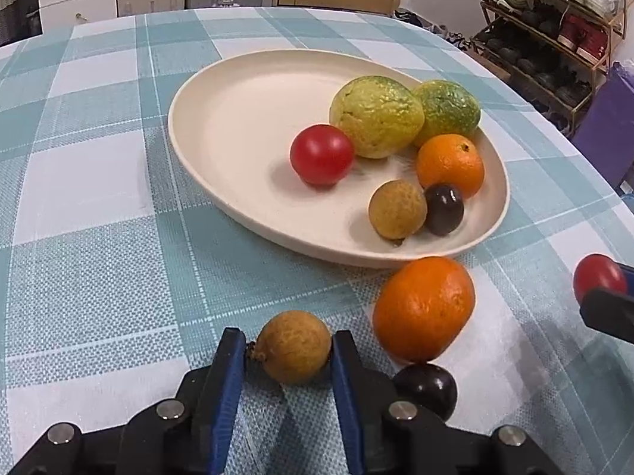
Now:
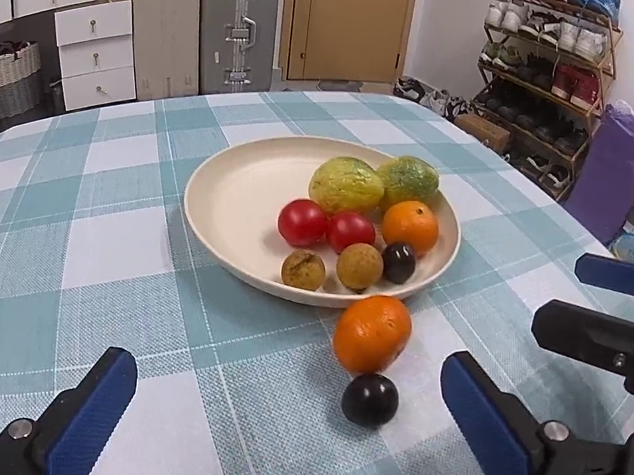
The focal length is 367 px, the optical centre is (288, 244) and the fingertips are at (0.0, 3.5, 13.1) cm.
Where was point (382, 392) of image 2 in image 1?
[439, 389]
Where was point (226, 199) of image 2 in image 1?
[220, 121]
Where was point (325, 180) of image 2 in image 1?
[354, 102]
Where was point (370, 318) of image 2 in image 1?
[431, 291]
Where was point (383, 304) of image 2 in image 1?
[445, 271]
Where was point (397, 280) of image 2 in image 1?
[441, 232]
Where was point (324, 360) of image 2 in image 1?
[357, 337]
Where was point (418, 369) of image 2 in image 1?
[465, 347]
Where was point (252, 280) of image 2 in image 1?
[259, 228]
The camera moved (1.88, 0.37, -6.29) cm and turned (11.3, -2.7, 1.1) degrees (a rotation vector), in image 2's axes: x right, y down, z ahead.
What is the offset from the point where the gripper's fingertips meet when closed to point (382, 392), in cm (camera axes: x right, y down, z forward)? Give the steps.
In image 1: (439, 389)
Lens distortion: too large to triangulate
Depth by eye ~ 17.4 cm
Right of the camera ~ 4.8 cm
Down from the camera ~ 7.6 cm
From the fingertips = (right, down, depth) - fingertips = (4.8, 7.6, 17.4) - (0.0, 3.5, 13.1) = (4.8, 4.1, 4.3) cm
Between the fingers? no
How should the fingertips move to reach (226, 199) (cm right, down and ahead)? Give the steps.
In image 1: (220, 121)
Lens distortion: too large to triangulate
Depth by eye ~ 32.3 cm
Right of the camera ~ -5.6 cm
Down from the camera ~ -4.1 cm
From the fingertips = (right, down, depth) - fingertips = (-5.6, -4.1, 32.3) - (0.0, 3.5, 13.1) = (-5.6, -7.6, 19.2) cm
Between the fingers? no
